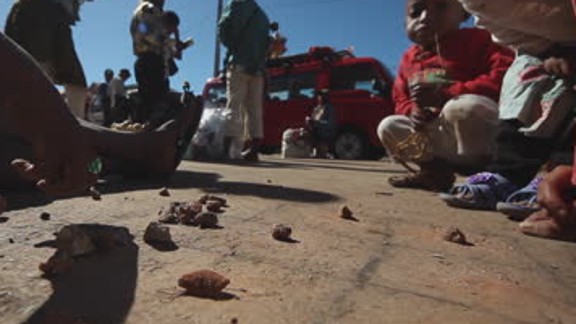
Between pixel (31,94) and the sandal at (479,191), the one that comes first in depth is pixel (31,94).
Of pixel (440,153) and pixel (7,60), the lower depth value goes to pixel (7,60).
Along the camera's viewing axis, pixel (46,94) is 536 mm out.
Measured in 3D, the distance from the sandal at (479,191) to pixel (46,94) is 882 mm.
